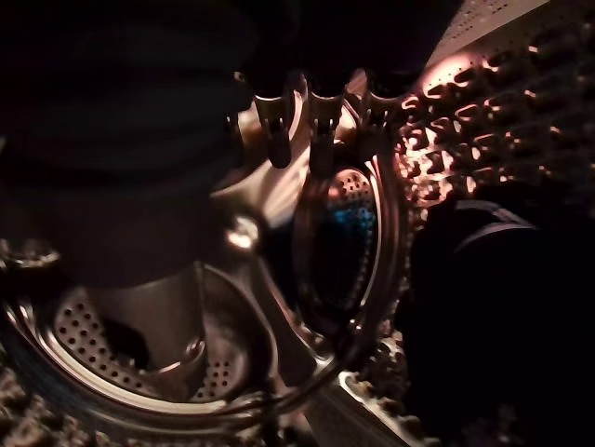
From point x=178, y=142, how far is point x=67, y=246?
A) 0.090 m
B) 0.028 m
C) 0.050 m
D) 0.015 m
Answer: C
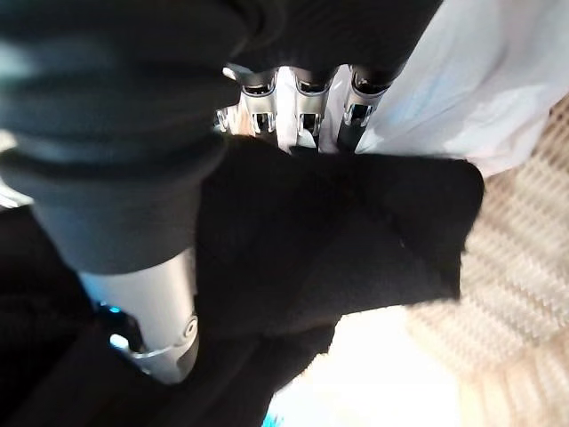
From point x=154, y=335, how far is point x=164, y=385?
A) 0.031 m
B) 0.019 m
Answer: A
